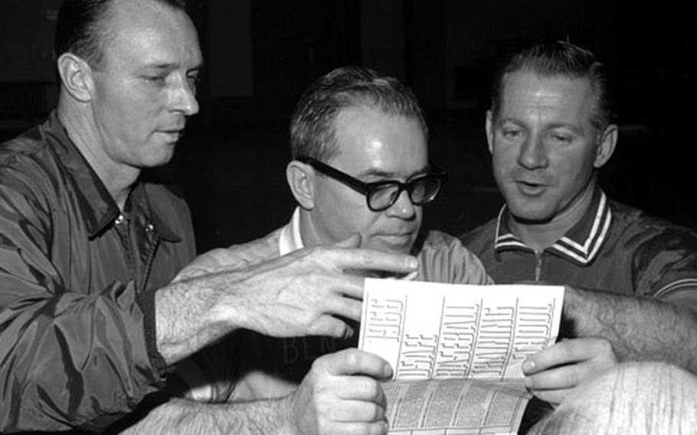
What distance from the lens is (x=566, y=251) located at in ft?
10.7

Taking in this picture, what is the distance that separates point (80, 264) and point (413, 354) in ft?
3.76

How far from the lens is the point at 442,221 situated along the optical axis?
10062mm

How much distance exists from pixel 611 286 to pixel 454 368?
1.39 m

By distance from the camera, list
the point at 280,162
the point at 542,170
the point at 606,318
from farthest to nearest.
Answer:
the point at 280,162, the point at 542,170, the point at 606,318

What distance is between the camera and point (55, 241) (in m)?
2.65

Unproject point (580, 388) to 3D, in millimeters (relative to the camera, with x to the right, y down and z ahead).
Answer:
(324, 239, 1489)

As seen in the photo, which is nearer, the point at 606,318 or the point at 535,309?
the point at 535,309

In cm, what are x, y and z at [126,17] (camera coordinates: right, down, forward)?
(-61, -54, 292)

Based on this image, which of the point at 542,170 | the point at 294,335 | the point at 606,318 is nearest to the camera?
the point at 294,335

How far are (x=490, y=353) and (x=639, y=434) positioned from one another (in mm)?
688

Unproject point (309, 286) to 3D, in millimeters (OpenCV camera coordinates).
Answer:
(-70, 122, 1895)

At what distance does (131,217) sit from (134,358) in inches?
41.9

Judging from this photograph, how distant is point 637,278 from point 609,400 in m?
1.86

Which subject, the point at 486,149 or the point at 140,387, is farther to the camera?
the point at 486,149

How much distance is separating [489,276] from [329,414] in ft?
4.13

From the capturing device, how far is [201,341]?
1983 mm

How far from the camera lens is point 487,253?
3.45 m

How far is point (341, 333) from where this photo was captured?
1924 mm

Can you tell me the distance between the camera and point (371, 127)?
2689 mm

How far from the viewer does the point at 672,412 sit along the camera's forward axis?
4.43 feet

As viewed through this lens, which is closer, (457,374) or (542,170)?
(457,374)

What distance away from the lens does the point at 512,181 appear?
10.7ft
